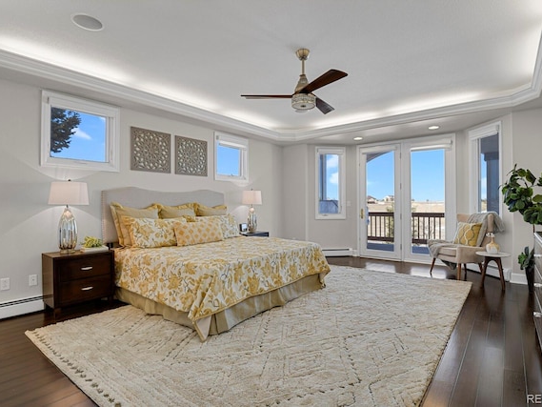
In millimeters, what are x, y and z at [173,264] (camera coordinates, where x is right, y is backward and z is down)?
(-942, -3126, 595)

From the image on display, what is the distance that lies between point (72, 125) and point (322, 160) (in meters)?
4.72

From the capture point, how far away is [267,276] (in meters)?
3.43

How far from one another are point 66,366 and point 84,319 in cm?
102

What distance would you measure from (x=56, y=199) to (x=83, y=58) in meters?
1.56

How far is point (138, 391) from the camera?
6.59ft

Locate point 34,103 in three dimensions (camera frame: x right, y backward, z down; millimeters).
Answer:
(-2670, -3699, -1133)

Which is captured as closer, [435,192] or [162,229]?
[162,229]

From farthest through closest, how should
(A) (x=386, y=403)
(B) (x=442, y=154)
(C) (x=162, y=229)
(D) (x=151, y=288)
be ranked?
(B) (x=442, y=154)
(C) (x=162, y=229)
(D) (x=151, y=288)
(A) (x=386, y=403)

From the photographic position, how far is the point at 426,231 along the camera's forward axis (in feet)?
20.7

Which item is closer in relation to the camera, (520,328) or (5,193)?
(520,328)

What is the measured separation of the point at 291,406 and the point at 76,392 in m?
1.36

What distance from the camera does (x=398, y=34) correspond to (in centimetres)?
294

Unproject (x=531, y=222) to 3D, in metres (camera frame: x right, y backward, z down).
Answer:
(3.24, -3.79, 0.24)

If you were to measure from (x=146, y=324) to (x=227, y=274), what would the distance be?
960 millimetres

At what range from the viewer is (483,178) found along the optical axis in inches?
206

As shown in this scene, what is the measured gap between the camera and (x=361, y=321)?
10.0ft

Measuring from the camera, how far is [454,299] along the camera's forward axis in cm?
367

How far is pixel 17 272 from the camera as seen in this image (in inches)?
140

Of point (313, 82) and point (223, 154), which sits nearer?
point (313, 82)

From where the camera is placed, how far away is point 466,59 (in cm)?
342

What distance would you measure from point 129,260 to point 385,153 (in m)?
5.28

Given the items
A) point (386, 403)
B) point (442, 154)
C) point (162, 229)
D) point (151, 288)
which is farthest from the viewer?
point (442, 154)
